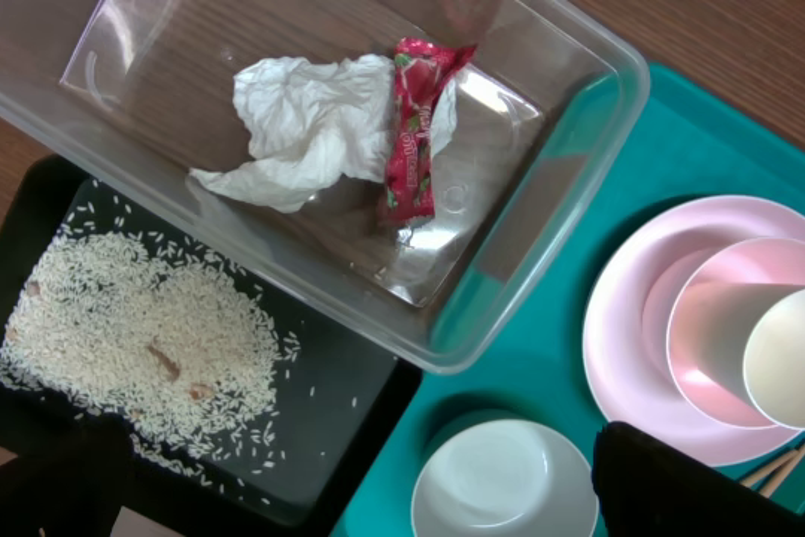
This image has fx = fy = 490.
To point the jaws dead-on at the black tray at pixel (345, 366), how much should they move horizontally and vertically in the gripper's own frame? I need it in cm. 1.5 to the left / 13.9 down
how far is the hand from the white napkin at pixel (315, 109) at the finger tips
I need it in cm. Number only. 23.2
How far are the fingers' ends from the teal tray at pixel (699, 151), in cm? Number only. 34.6
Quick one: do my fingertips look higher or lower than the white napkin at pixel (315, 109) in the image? lower
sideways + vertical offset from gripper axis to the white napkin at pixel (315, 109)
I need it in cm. 3.0 to the left / 3.2 up
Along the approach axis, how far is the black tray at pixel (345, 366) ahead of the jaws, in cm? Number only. 20.7
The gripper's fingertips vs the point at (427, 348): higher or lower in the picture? lower
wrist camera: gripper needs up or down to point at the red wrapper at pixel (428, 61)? up
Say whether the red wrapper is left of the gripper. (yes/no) no
